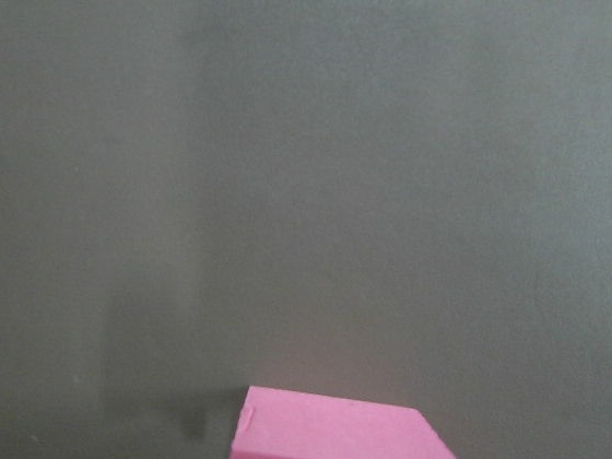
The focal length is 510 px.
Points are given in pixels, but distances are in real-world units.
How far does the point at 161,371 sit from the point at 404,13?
162 millimetres

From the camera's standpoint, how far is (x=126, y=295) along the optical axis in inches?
7.28

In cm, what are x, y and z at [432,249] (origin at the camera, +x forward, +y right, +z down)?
(18.9, 4.7, 0.7)

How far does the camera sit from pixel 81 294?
184 mm

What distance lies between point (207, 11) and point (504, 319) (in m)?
0.161

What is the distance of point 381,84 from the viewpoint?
191 millimetres

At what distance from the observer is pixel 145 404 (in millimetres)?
183

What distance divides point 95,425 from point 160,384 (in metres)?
0.028

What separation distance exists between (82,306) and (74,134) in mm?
64

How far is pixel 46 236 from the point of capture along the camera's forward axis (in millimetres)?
185

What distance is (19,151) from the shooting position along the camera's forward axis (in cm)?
18.7

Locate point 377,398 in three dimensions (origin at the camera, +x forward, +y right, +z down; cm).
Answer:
(18.6, 2.6, 6.2)

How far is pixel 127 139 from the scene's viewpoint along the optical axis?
0.188m

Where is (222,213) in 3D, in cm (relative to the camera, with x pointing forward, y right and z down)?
(18.7, -3.1, -0.6)

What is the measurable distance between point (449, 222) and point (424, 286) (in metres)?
0.026

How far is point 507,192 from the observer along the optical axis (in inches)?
7.51

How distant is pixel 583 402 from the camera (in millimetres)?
188

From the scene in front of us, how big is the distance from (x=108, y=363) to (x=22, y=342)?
0.033 metres
